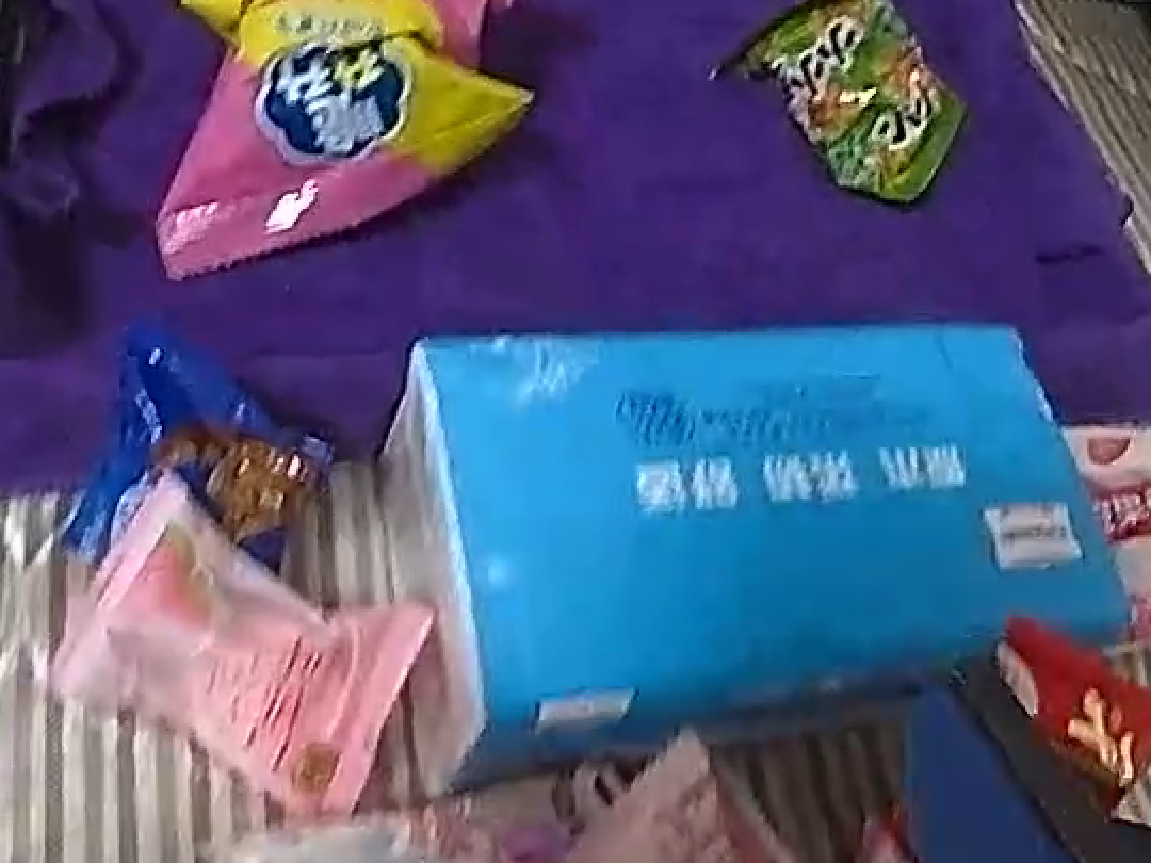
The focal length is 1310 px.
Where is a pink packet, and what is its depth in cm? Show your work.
Location: (241, 661)
Edges: (94, 575), (389, 724)
Span in pixels = sqrt((389 - 94)^2 + (724 - 575)^2) = 330 px
Real span ≈ 6.8 cm
Depth = focal length * real span / span in pixels = 1310 * 6.8 / 330 = 27.0 cm
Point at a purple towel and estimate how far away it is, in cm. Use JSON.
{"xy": [636, 203], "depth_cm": 38.9}
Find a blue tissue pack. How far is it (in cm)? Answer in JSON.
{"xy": [764, 523], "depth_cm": 26.0}
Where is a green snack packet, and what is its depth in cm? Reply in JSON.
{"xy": [853, 96], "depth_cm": 39.4}
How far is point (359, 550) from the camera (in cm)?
31.1
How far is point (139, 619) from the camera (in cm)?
25.9
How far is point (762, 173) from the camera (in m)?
0.41
